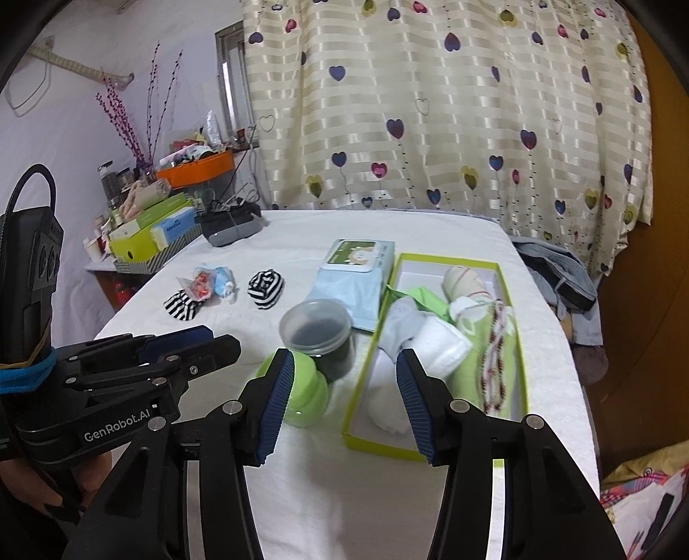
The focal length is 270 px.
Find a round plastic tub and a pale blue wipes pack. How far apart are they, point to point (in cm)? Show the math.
Round plastic tub: pixel (317, 327), depth ≈ 25.0 cm
Pale blue wipes pack: pixel (357, 290), depth ≈ 29.0 cm
Gap across the image ≈ 5.3 cm
Depth gap = 29.0 - 25.0 = 4.0 cm
Straight-line distance = √(gap across the image² + depth gap²) = √(5.3² + 4.0²) = 6.6 cm
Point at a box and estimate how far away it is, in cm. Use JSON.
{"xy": [412, 269], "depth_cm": 38.9}
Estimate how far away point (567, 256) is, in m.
0.553
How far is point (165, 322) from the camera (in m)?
0.364
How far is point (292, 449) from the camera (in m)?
0.202
